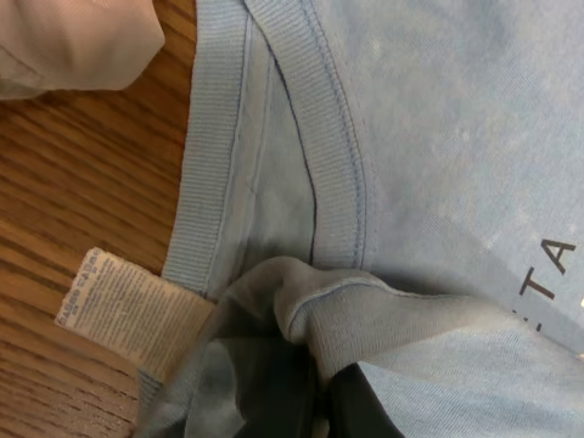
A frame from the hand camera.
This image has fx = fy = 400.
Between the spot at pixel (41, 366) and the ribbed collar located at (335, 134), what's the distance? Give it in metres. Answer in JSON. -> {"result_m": 0.118}
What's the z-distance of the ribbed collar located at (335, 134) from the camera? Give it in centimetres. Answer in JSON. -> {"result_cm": 13.1}
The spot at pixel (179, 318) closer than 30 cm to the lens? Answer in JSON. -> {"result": true}
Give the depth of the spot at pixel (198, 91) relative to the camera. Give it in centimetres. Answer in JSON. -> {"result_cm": 12.7}
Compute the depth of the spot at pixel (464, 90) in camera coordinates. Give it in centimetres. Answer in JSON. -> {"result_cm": 13.4}
